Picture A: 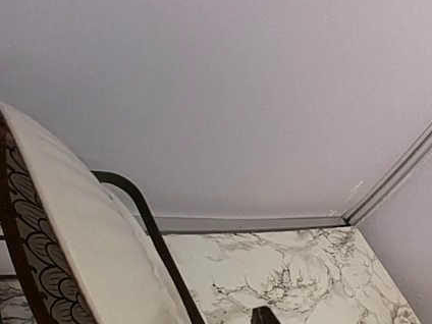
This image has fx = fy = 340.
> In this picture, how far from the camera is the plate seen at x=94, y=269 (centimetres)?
Approximately 6.1 cm
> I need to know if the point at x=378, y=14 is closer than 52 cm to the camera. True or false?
True
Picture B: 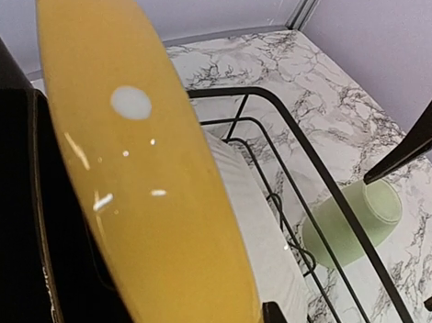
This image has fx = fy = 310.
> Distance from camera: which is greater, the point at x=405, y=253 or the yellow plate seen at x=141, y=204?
The point at x=405, y=253
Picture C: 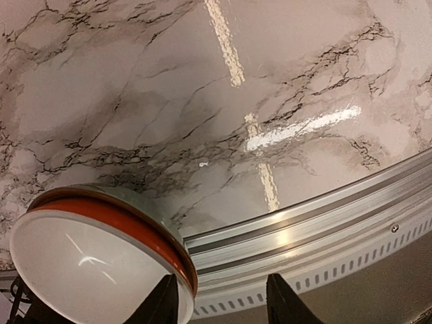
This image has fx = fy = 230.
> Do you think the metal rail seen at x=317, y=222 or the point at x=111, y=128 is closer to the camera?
The point at x=111, y=128
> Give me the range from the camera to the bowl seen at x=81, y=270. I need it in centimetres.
Approximately 14.2 cm
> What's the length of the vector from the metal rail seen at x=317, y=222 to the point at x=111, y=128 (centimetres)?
Approximately 18.3 cm
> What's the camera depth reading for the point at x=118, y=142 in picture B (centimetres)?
Approximately 5.2 cm
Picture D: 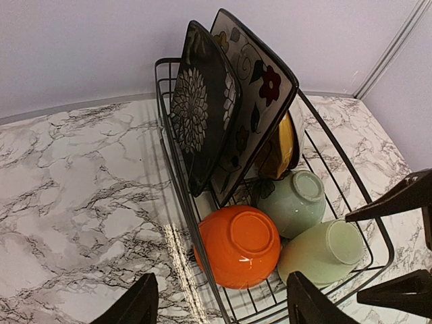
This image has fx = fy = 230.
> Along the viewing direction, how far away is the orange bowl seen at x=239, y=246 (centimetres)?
Approximately 24.2 cm
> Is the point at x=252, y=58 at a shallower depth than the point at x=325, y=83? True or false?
True
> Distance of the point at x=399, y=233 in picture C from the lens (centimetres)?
Approximately 20.2 cm
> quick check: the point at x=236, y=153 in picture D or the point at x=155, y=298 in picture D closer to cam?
The point at x=155, y=298 in picture D
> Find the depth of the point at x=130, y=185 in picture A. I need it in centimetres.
Approximately 25.1 cm
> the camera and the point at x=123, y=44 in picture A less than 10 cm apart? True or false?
False
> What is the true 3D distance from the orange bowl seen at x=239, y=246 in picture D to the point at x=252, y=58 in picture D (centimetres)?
Approximately 20.5 cm
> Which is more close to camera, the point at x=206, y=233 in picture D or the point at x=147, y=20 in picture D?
The point at x=206, y=233 in picture D
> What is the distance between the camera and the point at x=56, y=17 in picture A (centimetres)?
Approximately 20.5 cm
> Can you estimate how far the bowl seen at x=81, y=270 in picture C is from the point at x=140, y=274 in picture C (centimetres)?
Approximately 4.9 cm
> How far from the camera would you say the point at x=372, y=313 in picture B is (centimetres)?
Approximately 31.4 cm
